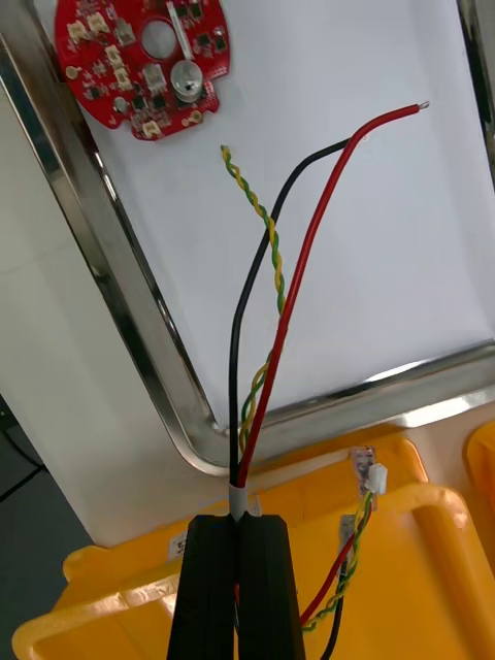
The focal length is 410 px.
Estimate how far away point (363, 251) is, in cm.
24.9
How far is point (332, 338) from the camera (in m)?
0.27
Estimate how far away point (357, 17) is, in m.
0.21
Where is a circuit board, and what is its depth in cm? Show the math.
Pixel: (105, 58)
Edge pixels: (63, 70), (228, 70)
Size in the image = 228 − 63 = 165 px
Physical size ≈ 8.8 cm
Depth = focal length × physical size ÷ size in the image = 410 × 8.8 ÷ 165 = 21.9 cm
